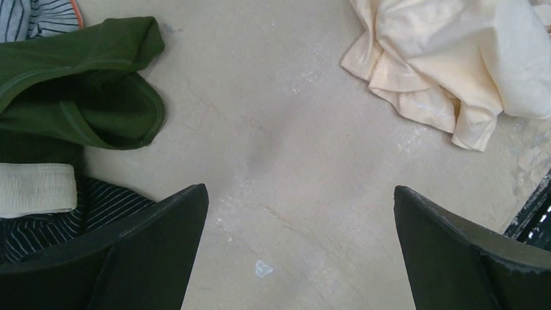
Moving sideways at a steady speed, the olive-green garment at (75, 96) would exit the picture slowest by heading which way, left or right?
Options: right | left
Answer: right
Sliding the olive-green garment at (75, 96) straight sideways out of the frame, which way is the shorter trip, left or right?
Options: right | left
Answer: left
